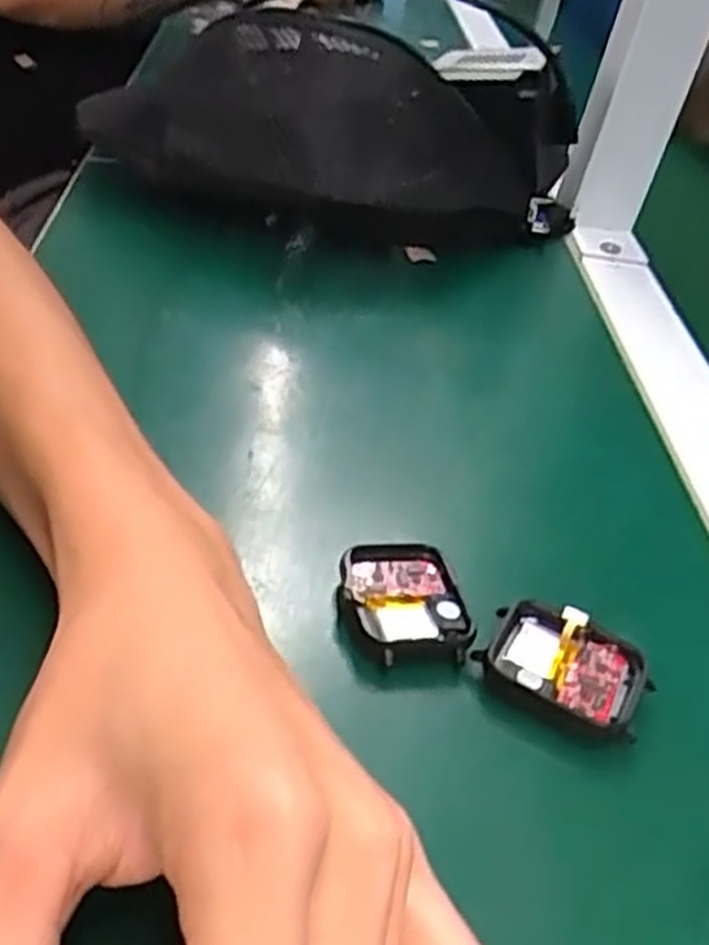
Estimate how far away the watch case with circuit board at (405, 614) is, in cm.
28.6
